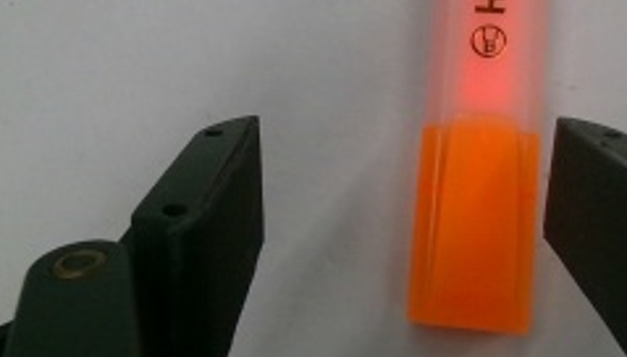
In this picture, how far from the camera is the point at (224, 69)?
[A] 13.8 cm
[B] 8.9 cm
A
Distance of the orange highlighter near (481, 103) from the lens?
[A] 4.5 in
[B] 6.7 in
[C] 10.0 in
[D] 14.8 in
A
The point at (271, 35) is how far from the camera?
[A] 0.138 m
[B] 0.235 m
A
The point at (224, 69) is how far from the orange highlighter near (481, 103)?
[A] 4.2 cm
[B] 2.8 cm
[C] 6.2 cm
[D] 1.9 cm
C
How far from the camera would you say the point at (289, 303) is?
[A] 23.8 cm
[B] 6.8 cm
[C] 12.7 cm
C
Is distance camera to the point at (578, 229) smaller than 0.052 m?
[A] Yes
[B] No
B
